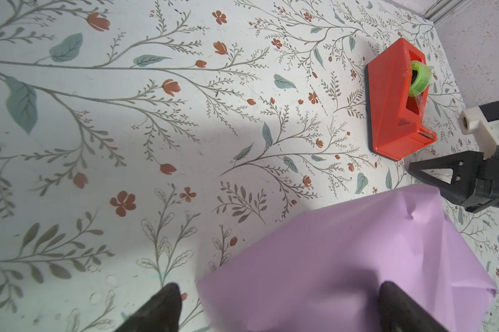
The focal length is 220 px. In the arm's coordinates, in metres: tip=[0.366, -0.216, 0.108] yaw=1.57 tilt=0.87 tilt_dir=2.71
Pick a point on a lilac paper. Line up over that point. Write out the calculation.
Lilac paper: pixel (303, 318)
Where the gripper would land: (279, 295)
Gap right in the picture ≈ 0.001 m
Gap up in the picture ≈ -0.005 m
Picture right, in the arm's axes = (cos(yaw), sin(yaw)) = (cos(1.57), sin(1.57)) = (0.001, 1.000)
Picture up, in the arm's axes = (-sin(yaw), cos(yaw)) = (-1.000, 0.001)
Move = gap right × picture right + gap up × picture up = 0.001 × (0.001, 1.000) + (-0.005) × (-1.000, 0.001) = (0.005, 0.001) m
Target = tip + move = (0.366, -0.216) + (0.005, 0.001) = (0.371, -0.215) m
Length of the move = √(0.005² + 0.001²) = 0.005 m
Lined up before the move (within 0.02 m)? 0.005 < 0.02, so yes
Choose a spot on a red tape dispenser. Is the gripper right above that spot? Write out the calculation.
Red tape dispenser: pixel (399, 135)
Where the gripper would land: (279, 295)
Gap right in the picture ≈ 0.212 m
Gap up in the picture ≈ 0.146 m
Picture right, in the arm's axes = (cos(yaw), sin(yaw)) = (cos(1.57), sin(1.57)) = (0.001, 1.000)
Picture up, in the arm's axes = (-sin(yaw), cos(yaw)) = (-1.000, 0.001)
Move = gap right × picture right + gap up × picture up = 0.212 × (0.001, 1.000) + 0.146 × (-1.000, 0.001) = (-0.146, 0.212) m
Target = tip + move = (0.366, -0.216) + (-0.146, 0.212) = (0.220, -0.004) m
Length of the move = √((-0.146)² + 0.212²) = 0.257 m
Lined up (within 0.02 m)? 0.257 ≥ 0.02, so no
